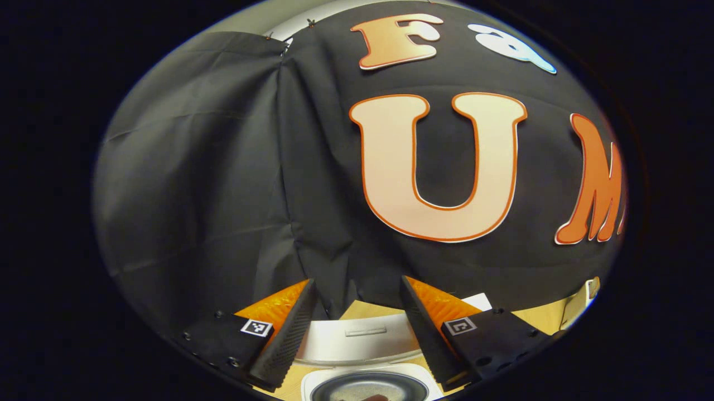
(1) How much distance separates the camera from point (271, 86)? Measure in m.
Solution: Measured from the camera, point (271, 86) is 0.445 m away.
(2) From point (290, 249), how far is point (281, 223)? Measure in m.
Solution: The estimated distance from point (281, 223) to point (290, 249) is 0.091 m.
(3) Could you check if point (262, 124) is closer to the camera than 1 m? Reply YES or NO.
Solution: YES.
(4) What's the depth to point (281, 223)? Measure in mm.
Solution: Measured from the camera, point (281, 223) is 477 mm away.
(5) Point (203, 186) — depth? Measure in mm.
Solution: Point (203, 186) appears at a camera distance of 320 mm.
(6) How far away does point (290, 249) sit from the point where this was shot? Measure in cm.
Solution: Relative to the camera, point (290, 249) sits at a depth of 48.0 cm.
